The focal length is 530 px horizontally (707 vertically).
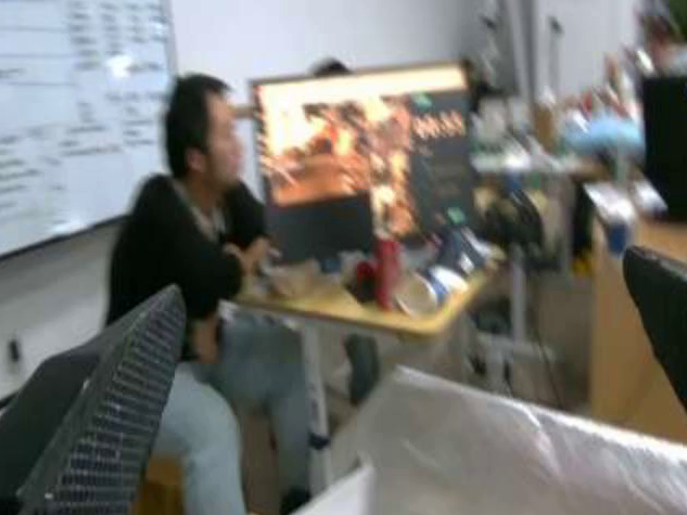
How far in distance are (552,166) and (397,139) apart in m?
1.144

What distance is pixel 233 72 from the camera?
10.530 ft

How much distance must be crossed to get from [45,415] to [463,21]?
6270mm

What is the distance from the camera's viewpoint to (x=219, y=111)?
5.020ft

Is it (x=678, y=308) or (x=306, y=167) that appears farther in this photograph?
(x=306, y=167)

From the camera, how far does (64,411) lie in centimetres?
8.2

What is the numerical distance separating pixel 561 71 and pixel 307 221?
4.537 m

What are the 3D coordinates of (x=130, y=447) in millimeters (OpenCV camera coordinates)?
(-38, 26, 96)

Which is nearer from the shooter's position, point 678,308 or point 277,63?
point 678,308

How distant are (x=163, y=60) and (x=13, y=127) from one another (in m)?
0.808

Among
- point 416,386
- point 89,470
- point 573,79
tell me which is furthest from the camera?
point 573,79

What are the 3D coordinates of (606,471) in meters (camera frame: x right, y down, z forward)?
(0.166, 0.101, 0.330)

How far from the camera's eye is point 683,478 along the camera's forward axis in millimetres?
304

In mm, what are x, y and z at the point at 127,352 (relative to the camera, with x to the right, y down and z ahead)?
(-39, 13, 95)

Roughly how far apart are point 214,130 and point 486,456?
1306 mm

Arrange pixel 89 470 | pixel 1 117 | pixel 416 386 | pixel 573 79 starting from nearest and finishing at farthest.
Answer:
pixel 89 470
pixel 416 386
pixel 1 117
pixel 573 79

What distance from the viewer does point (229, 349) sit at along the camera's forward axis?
68.33 inches

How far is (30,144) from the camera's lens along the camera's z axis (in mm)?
2217

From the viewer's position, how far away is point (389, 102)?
140.7cm

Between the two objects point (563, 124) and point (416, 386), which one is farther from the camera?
point (563, 124)

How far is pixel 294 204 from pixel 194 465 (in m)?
0.610

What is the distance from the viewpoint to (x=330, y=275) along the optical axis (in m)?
1.624

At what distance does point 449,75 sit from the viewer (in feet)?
4.760
